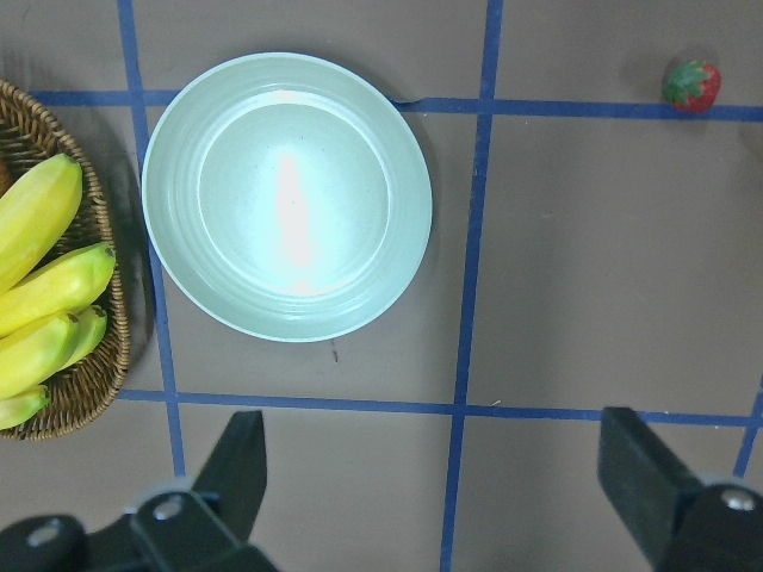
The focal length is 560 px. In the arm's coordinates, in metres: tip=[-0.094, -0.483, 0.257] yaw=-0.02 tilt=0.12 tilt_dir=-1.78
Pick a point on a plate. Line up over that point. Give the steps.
Plate: at (287, 190)
Spot straight below the gripper: (423, 230)
Error right in the image ≈ -0.095 m
Error up in the image ≈ 0.027 m
Image right, in the arm's axes = (cos(yaw), sin(yaw)) = (cos(-0.02), sin(-0.02)) = (1.000, -0.020)
Image up, in the arm's axes = (-sin(yaw), cos(yaw)) = (0.020, 1.000)
Move = error right × image right + error up × image up = -0.095 × (1.000, -0.020) + 0.027 × (0.020, 1.000) = (-0.094, 0.029) m
Target = tip + move = (-0.094, -0.483) + (-0.094, 0.029) = (-0.188, -0.454) m
Length of the move = √((-0.094)² + 0.029²) = 0.098 m
Lined up before the move (within 0.02 m)? 0.098 ≥ 0.02, so no
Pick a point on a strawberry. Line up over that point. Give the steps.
Strawberry: at (693, 84)
Spot straight below the gripper: (423, 230)
Error right in the image ≈ 0.164 m
Error up in the image ≈ 0.091 m
Image right, in the arm's axes = (cos(yaw), sin(yaw)) = (cos(-0.02), sin(-0.02)) = (1.000, -0.020)
Image up, in the arm's axes = (-sin(yaw), cos(yaw)) = (0.020, 1.000)
Move = error right × image right + error up × image up = 0.164 × (1.000, -0.020) + 0.091 × (0.020, 1.000) = (0.166, 0.088) m
Target = tip + move = (-0.094, -0.483) + (0.166, 0.088) = (0.072, -0.395) m
Length of the move = √(0.166² + 0.088²) = 0.188 m
Lined up before the move (within 0.02 m)? 0.188 ≥ 0.02, so no
